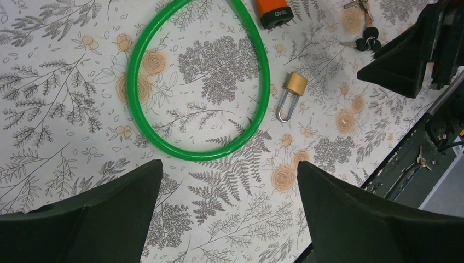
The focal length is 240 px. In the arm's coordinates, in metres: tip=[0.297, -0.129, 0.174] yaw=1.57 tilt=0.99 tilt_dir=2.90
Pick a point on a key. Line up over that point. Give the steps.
Key: at (360, 45)
Where the gripper would land: (189, 157)
Gap right in the picture ≈ 0.284 m
Gap up in the picture ≈ 0.186 m
Picture right, in the arm's axes = (cos(yaw), sin(yaw)) = (cos(1.57), sin(1.57)) = (0.001, 1.000)
Picture up, in the arm's axes = (-sin(yaw), cos(yaw)) = (-1.000, 0.001)
Move = gap right * picture right + gap up * picture up = 0.284 * (0.001, 1.000) + 0.186 * (-1.000, 0.001) = (-0.186, 0.284) m
Goal = tip + move = (0.297, -0.129) + (-0.186, 0.284) = (0.111, 0.155) m
Length of the move = sqrt((-0.186)^2 + 0.284^2) = 0.339 m
Lined up already (within 0.02 m)? 0.339 >= 0.02, so no
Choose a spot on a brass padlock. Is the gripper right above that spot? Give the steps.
Brass padlock: at (297, 83)
Where the gripper would land: (189, 157)
Gap right in the picture ≈ 0.153 m
Gap up in the picture ≈ 0.105 m
Picture right, in the arm's axes = (cos(yaw), sin(yaw)) = (cos(1.57), sin(1.57)) = (0.001, 1.000)
Picture up, in the arm's axes = (-sin(yaw), cos(yaw)) = (-1.000, 0.001)
Move = gap right * picture right + gap up * picture up = 0.153 * (0.001, 1.000) + 0.105 * (-1.000, 0.001) = (-0.105, 0.153) m
Goal = tip + move = (0.297, -0.129) + (-0.105, 0.153) = (0.192, 0.024) m
Length of the move = sqrt((-0.105)^2 + 0.153^2) = 0.186 m
Lined up (within 0.02 m)? 0.186 >= 0.02, so no
